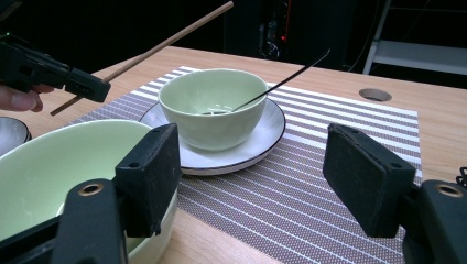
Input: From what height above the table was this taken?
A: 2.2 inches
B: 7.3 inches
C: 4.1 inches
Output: B: 7.3 inches
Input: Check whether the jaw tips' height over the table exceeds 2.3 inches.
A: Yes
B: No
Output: A: Yes
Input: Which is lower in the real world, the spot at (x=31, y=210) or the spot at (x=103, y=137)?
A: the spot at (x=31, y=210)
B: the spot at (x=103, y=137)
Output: A: the spot at (x=31, y=210)
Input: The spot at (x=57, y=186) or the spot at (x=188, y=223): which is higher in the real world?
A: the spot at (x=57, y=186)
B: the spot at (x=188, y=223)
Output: A: the spot at (x=57, y=186)
